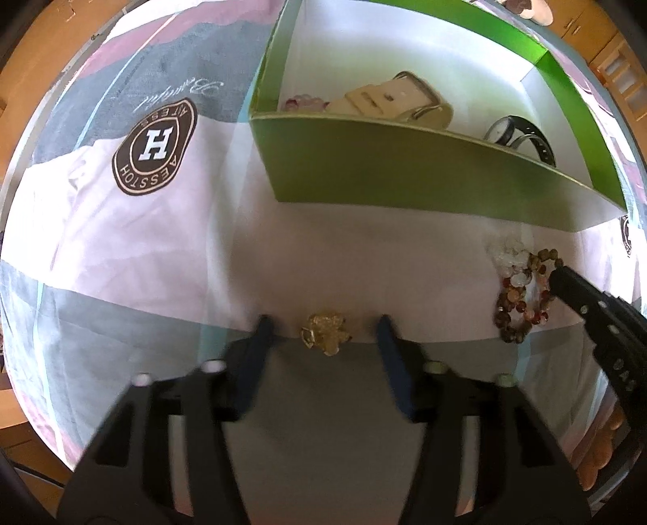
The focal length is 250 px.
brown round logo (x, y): column 155, row 149
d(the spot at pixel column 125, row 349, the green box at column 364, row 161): 17.3 centimeters
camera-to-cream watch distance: 8.3 centimeters
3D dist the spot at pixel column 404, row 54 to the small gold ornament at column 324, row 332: 24.1 centimeters
